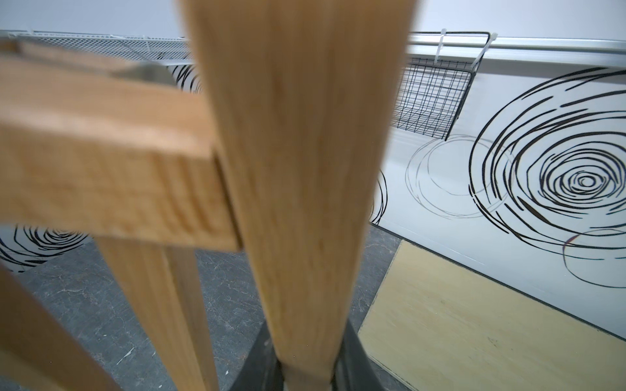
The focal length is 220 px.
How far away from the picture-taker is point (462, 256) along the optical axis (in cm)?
54.7

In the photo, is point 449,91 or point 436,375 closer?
point 436,375

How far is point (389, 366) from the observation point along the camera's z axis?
34.7 centimetres

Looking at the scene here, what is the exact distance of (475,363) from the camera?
0.354m

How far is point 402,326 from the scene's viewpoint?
1.299 ft

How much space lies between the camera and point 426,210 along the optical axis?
566 millimetres

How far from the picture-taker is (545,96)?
1.219 feet

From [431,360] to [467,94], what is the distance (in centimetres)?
44.0

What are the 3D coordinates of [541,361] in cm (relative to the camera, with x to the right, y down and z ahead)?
(38.7, 25.7, 36.1)

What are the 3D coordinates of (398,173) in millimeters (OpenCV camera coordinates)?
(243, -52, 578)

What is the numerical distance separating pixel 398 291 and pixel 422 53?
1.438ft

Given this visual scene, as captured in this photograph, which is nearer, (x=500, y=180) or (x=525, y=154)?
(x=525, y=154)

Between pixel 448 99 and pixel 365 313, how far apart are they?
16.67 inches

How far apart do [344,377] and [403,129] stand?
55.2 centimetres

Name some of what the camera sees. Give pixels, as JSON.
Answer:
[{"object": "blurred slat", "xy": [305, 169]}]

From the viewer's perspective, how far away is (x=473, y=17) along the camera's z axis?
14.91 inches

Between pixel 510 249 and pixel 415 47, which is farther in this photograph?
pixel 510 249

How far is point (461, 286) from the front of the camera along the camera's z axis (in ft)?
1.538
